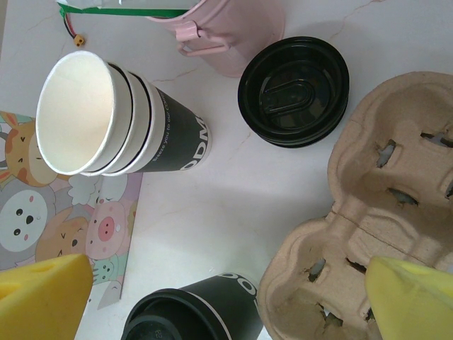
- If the photo were cut vertically halfway between the brown cardboard carrier at (391, 212) and the black lid at (293, 95), would the black lid at (293, 95) be on the left or right piece?
- Left.
- After a horizontal mirror of the image, is the brown cardboard carrier at (391, 212) found to the right or left of the black lid at (293, 95)?
- Left.
